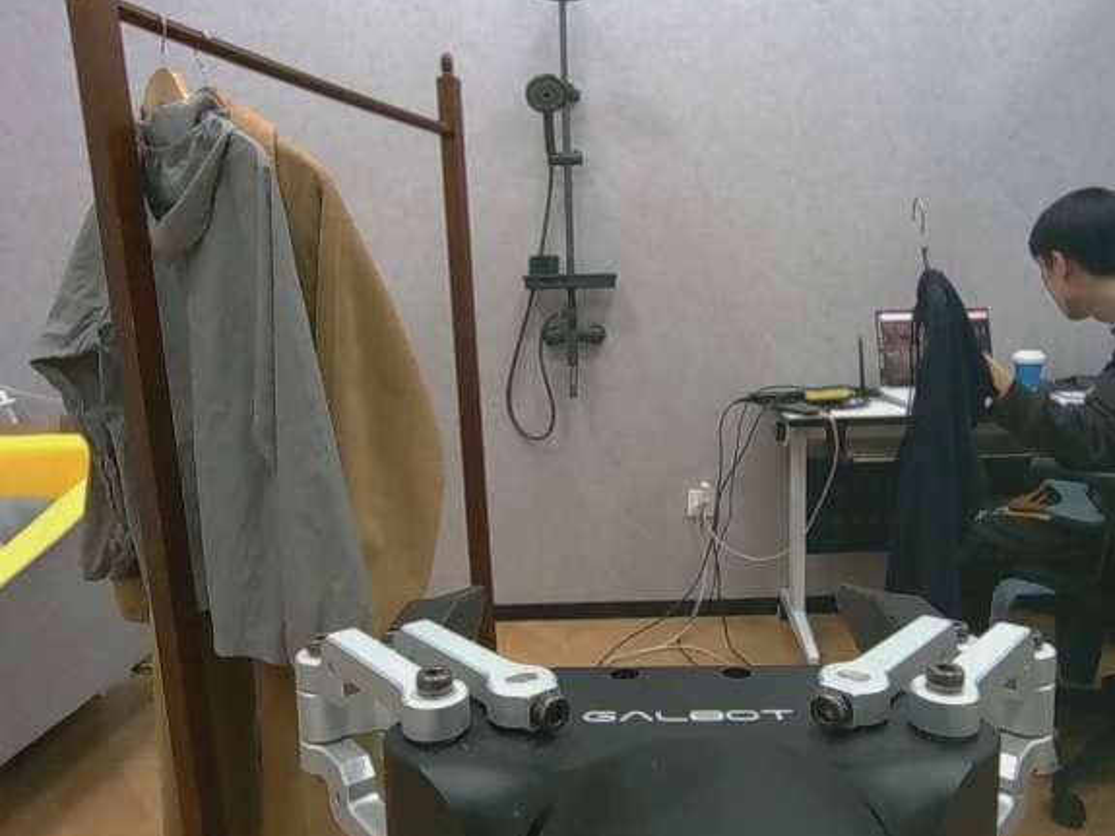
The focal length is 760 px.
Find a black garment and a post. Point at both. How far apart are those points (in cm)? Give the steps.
Black garment: pixel (937, 462), depth ~ 111.2 cm
Post: pixel (136, 365), depth ~ 90.0 cm
Offset in the image plane ~ 104.7 cm
Depth offset = 111.2 - 90.0 = 21.2 cm
Total distance = sqrt(offset in the image plane**2 + depth offset**2) = sqrt(104.7**2 + 21.2**2) = 106.8 cm
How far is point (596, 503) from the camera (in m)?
2.499
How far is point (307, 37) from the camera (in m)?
2.284
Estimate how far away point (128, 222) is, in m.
0.898
